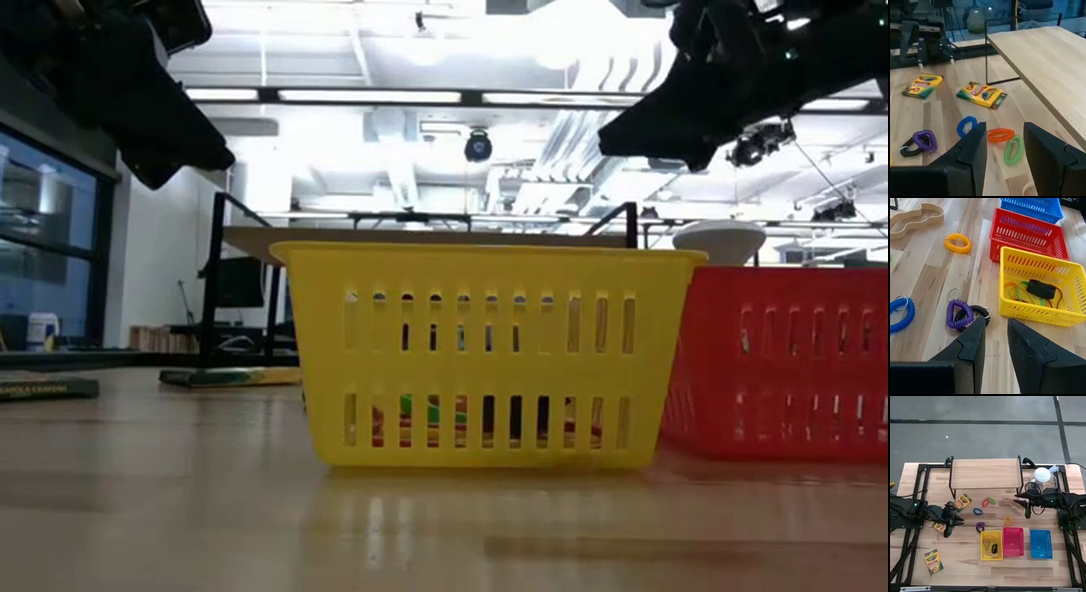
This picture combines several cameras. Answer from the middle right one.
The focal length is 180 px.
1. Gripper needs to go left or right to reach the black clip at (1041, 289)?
Right.
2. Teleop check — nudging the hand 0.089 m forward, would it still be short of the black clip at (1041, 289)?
Yes.
